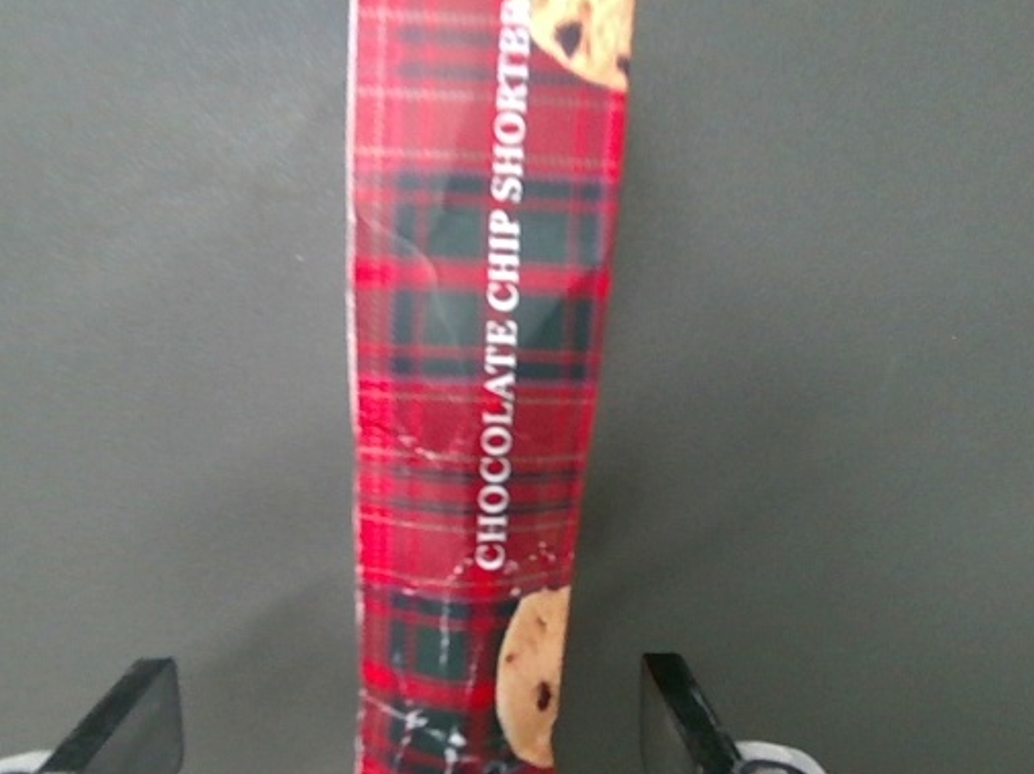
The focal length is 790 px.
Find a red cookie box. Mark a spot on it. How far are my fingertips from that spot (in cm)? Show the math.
Where the fingertips would meet: at (402, 658), depth: about 16.3 cm
Red cookie box: at (487, 415), depth: about 12.1 cm
Ahead = object depth - fingertip depth = 12.1 - 16.3 = -4.2 cm
Right of the fingertips: about 1.6 cm
Down from the fingertips: about -5.1 cm
Distance = sqrt(ahead^2 + right^2 + down^2) = sqrt((-4.2)^2 + 1.6^2 + (-5.1)^2) = 6.8 cm
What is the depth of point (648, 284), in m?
0.208
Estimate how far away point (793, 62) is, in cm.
20.2
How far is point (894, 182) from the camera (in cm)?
20.8
